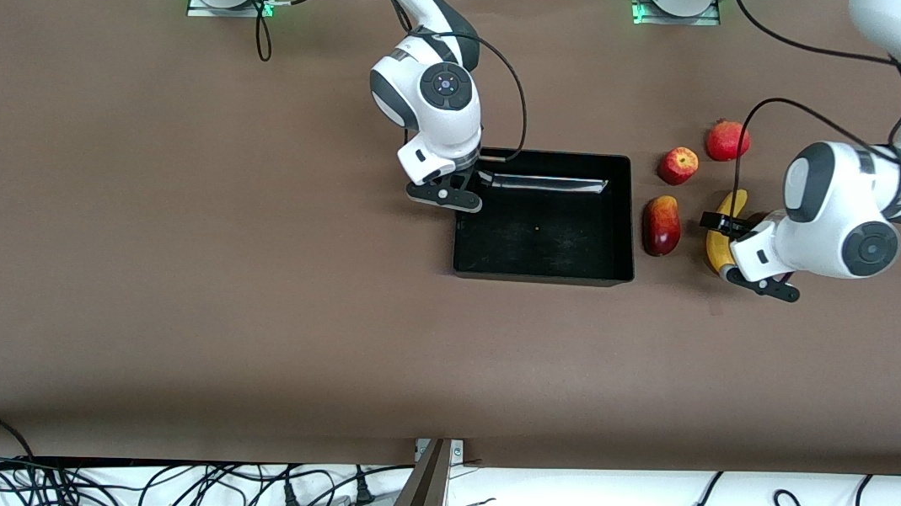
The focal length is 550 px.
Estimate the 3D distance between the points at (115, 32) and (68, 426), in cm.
83.4
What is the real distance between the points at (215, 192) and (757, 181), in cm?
110.9
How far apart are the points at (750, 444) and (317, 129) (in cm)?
101.9
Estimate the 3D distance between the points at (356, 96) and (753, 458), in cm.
102.7
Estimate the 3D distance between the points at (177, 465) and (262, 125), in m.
0.660
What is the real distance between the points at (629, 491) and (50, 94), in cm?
141.2
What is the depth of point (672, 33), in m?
1.236
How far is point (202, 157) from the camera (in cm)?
114.4
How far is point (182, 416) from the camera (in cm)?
98.1
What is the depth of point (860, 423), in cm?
97.9
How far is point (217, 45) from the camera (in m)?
1.239
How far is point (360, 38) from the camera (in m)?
1.237
